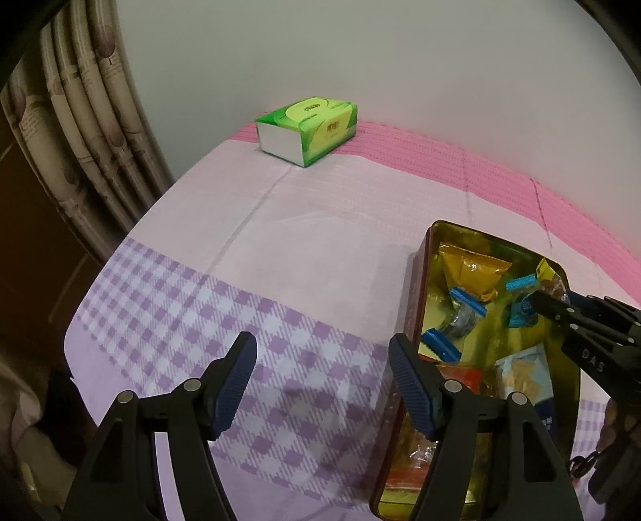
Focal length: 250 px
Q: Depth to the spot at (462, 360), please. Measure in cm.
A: I'd say 17.6 cm.
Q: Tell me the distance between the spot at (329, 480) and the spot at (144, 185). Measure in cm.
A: 99.7 cm
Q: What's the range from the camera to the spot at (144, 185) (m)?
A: It's roughly 0.703 m from the lens.
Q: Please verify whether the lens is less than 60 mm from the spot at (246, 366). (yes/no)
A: no
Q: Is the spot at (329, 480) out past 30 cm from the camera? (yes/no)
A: no
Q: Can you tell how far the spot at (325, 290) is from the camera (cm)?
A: Maybe 21.7 cm.
